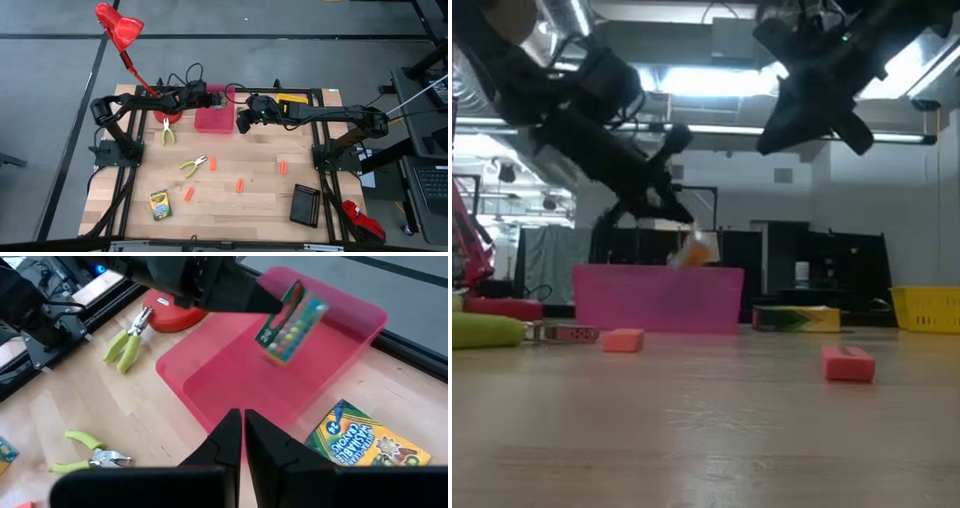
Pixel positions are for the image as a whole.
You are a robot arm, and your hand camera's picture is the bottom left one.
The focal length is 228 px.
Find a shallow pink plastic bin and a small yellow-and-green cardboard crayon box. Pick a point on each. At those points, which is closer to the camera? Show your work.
Shallow pink plastic bin: pixel (209, 379), depth ≈ 36.5 cm
Small yellow-and-green cardboard crayon box: pixel (290, 322), depth ≈ 22.2 cm
Comparison: 22.2 < 36.5
Closer to the camera: small yellow-and-green cardboard crayon box
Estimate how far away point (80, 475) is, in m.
0.034
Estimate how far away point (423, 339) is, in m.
1.138
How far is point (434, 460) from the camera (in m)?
0.243
